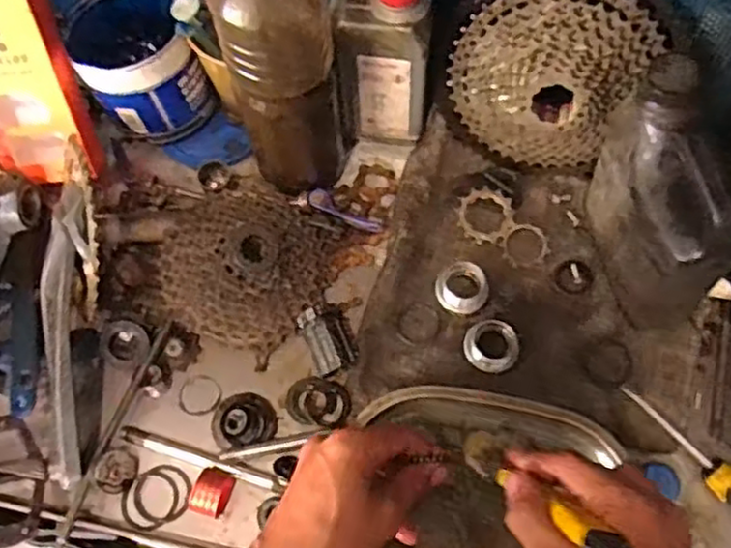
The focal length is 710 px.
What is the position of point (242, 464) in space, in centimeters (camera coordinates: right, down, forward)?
(-9.2, 14.3, 53.3)

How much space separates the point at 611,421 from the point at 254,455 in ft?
0.91

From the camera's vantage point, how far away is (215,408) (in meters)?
0.55

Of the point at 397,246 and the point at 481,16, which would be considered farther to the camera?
the point at 397,246

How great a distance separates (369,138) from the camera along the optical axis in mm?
641

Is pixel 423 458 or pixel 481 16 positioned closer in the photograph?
pixel 423 458

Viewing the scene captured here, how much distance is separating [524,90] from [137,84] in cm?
30.9

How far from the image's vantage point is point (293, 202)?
0.60 metres

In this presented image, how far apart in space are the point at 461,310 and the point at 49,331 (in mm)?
318

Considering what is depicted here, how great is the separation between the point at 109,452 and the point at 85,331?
0.10 metres

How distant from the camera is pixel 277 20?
427 mm

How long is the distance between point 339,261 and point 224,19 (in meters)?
0.23

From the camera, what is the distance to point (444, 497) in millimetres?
528

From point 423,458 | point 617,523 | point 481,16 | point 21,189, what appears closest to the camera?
point 617,523

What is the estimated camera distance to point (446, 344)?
0.57m

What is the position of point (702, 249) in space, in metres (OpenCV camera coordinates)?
(0.207, -0.015, 0.431)

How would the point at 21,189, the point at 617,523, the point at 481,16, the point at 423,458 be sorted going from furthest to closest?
1. the point at 21,189
2. the point at 481,16
3. the point at 423,458
4. the point at 617,523

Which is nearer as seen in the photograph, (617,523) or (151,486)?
(617,523)

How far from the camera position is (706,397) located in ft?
1.82

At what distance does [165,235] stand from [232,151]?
111 millimetres

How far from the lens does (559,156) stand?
0.60m

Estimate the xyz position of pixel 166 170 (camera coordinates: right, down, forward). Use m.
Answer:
(-0.178, -0.093, 0.645)

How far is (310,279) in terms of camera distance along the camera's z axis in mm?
584
